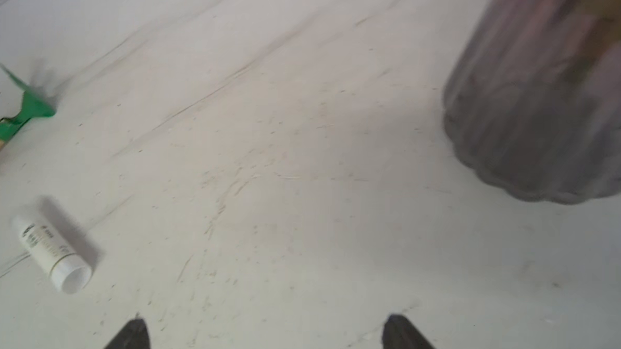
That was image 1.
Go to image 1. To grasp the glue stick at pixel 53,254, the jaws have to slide left.
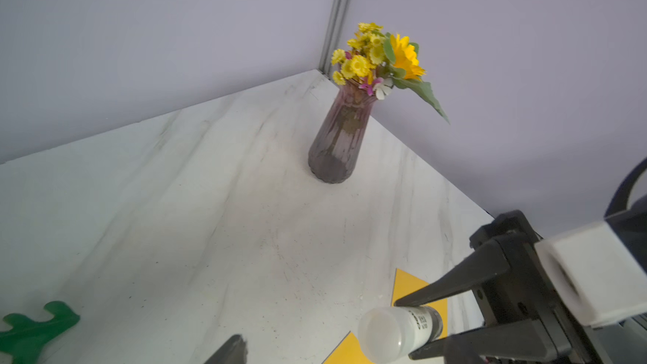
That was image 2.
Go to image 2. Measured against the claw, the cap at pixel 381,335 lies right.
